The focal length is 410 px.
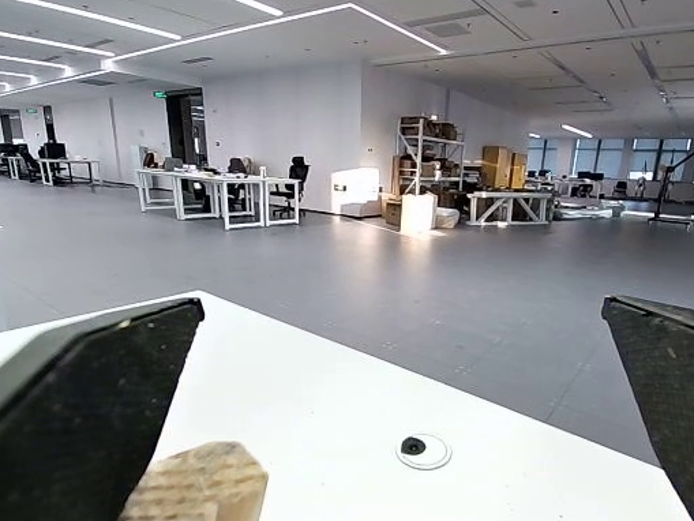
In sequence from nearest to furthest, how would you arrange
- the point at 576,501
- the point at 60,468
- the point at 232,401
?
the point at 60,468 < the point at 576,501 < the point at 232,401

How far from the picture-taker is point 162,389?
0.09 metres

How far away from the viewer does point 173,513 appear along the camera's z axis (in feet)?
0.23

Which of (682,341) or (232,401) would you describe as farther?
(232,401)

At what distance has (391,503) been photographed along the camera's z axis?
0.35m

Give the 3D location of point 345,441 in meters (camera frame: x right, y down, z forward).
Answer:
(-0.001, 0.192, 0.432)

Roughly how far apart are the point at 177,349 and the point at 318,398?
1.460 ft

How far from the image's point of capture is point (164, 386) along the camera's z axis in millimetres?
86

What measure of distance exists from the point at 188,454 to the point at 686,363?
0.315ft

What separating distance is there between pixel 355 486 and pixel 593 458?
24.5cm

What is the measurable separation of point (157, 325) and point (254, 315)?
711 mm

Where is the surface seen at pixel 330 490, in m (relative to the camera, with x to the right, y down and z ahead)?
(-0.015, 0.208, 0.368)

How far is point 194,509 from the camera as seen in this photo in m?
0.07

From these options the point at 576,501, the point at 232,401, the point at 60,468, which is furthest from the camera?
the point at 232,401

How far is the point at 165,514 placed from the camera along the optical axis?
0.07 m

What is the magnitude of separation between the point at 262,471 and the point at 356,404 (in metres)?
0.43

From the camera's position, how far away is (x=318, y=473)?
1.271ft

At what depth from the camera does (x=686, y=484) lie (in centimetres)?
6.3

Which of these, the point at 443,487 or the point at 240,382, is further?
the point at 240,382

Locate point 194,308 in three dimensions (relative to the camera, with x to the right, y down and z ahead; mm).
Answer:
(-34, 11, 99)

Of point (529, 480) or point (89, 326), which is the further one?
point (529, 480)

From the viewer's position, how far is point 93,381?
0.07 m

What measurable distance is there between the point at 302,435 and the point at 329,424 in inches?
1.30
